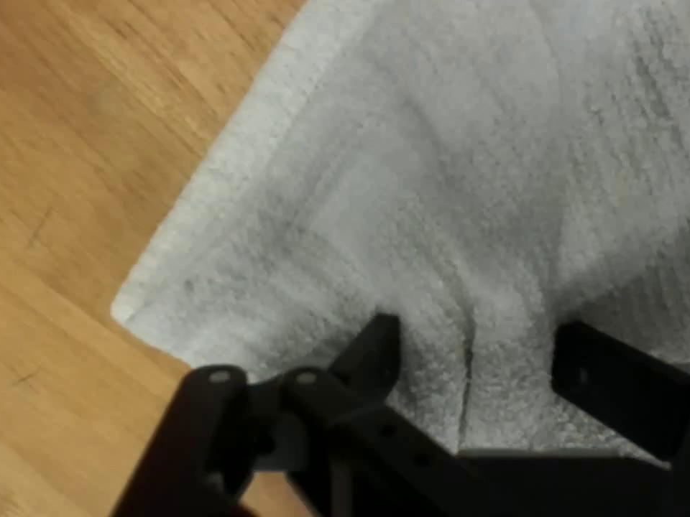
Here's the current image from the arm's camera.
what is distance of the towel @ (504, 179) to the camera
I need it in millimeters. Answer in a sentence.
The towel @ (504, 179) sits 133 millimeters from the camera.
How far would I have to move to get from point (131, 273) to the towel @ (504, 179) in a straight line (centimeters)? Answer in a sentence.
The estimated distance from the towel @ (504, 179) to point (131, 273) is 11.8 centimeters.
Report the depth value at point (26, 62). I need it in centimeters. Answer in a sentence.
From the viewpoint of this photo, point (26, 62) is 15.8 centimeters away.
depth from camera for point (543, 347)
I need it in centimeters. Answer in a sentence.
The distance between the lens and point (543, 347) is 14.1 centimeters.
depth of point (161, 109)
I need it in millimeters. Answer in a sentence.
From where the picture was taken, point (161, 109) is about 157 millimeters away.
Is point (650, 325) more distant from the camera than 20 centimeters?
No.
